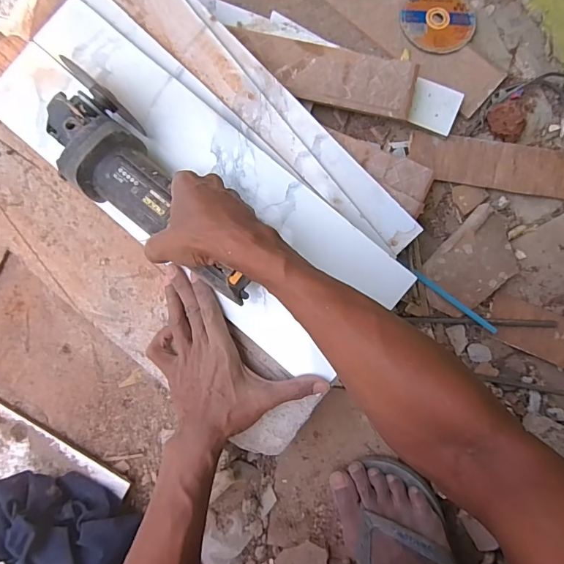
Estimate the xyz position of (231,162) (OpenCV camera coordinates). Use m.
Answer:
(-0.054, -0.131, 0.450)

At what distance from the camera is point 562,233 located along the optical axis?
20.79 inches

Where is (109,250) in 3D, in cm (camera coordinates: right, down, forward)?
(-19.0, -3.6, 47.1)

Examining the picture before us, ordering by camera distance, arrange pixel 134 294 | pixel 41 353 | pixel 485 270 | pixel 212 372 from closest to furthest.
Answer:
pixel 212 372 < pixel 134 294 < pixel 485 270 < pixel 41 353

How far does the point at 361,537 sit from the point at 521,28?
670 mm

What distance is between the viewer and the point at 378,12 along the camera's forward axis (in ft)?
1.761

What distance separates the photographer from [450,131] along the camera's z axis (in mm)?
518

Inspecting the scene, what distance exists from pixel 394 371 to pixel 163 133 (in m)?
0.353

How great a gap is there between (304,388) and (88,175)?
29.2cm

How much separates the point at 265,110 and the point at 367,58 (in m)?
0.145

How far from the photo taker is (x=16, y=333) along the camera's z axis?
1.889ft

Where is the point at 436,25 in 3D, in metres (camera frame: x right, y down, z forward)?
(0.205, -0.340, 0.528)

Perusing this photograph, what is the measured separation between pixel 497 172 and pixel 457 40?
182mm

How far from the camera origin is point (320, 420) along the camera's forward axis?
1.754ft

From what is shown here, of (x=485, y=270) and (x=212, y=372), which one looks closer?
(x=212, y=372)

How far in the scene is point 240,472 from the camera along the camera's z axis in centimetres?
53.4

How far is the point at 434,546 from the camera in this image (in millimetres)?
468

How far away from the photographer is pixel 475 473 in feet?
0.847

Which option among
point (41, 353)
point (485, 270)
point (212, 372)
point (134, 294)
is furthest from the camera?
point (41, 353)

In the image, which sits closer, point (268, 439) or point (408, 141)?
point (268, 439)

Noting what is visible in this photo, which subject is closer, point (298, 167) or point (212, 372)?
point (212, 372)

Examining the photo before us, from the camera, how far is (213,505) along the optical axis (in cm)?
54.0

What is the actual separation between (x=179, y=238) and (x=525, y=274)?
0.446 m
